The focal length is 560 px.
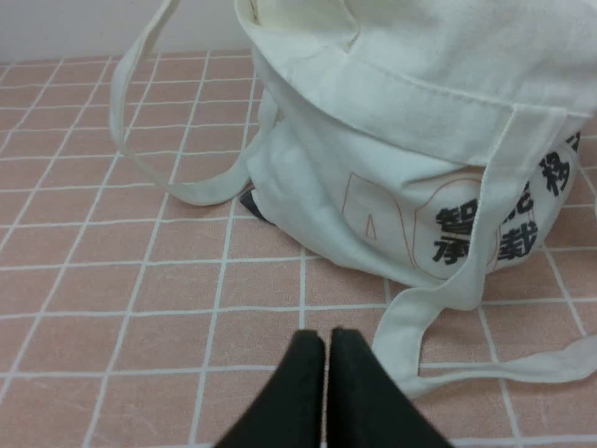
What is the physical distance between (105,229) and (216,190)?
75 mm

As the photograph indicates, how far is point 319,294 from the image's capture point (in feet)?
1.03

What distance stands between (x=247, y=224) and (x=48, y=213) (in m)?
0.14

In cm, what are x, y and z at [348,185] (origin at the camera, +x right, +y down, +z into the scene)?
(2.3, -1.8, 25.6)

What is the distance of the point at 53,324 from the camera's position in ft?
1.01

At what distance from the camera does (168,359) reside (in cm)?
28.8

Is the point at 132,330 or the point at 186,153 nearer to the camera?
the point at 132,330

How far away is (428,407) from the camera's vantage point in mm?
256

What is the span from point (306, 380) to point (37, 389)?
0.23 metres

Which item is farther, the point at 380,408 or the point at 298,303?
the point at 298,303

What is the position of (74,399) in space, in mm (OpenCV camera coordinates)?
(-107, 84, 273)

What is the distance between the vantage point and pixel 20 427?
0.862ft

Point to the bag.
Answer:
(413,155)

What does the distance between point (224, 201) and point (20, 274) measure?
0.427 ft

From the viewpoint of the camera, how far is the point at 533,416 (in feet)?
0.82

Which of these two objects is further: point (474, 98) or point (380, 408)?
point (474, 98)

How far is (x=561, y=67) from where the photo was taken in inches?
7.86

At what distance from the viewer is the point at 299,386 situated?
3.53 inches
